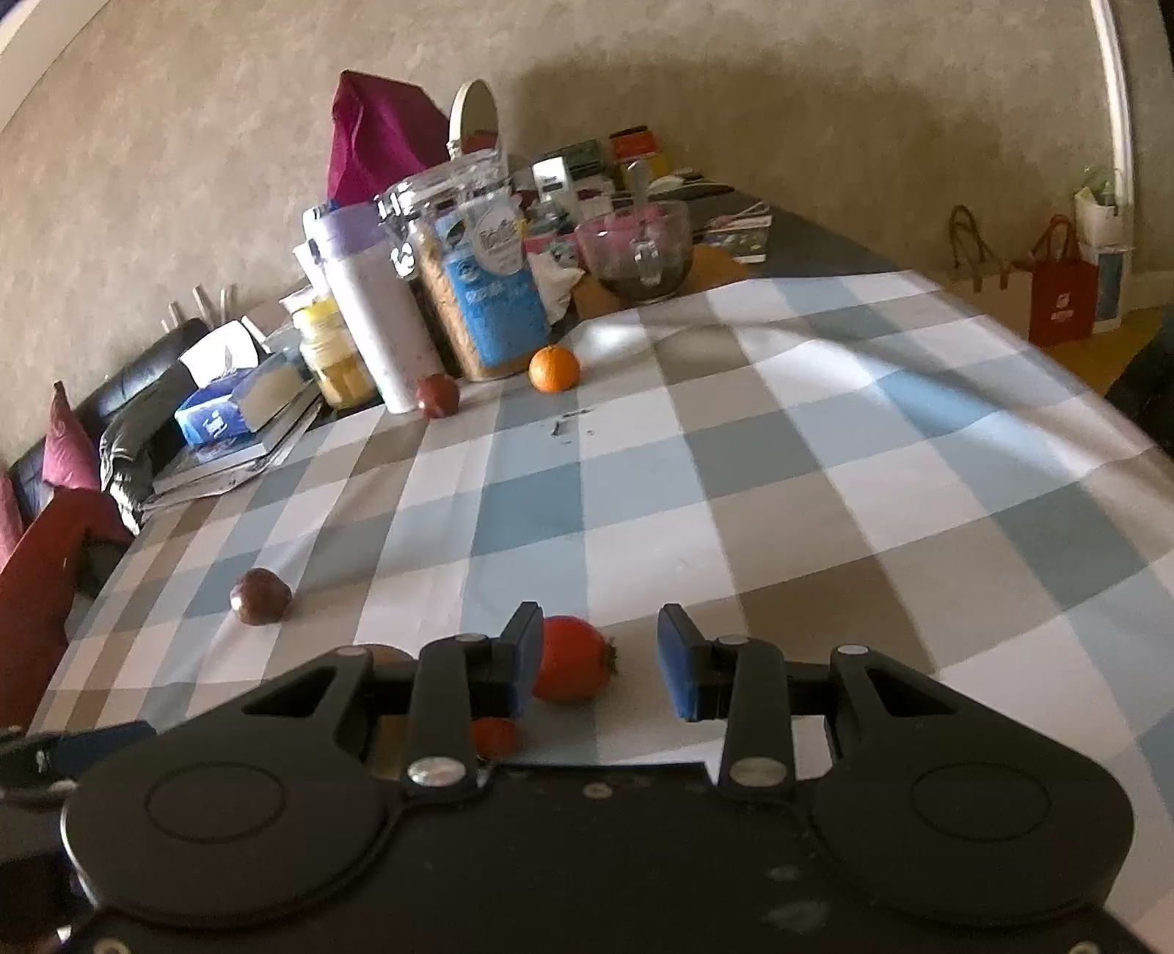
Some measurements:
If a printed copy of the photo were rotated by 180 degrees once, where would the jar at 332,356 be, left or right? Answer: Right
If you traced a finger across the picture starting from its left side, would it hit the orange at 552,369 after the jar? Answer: Yes
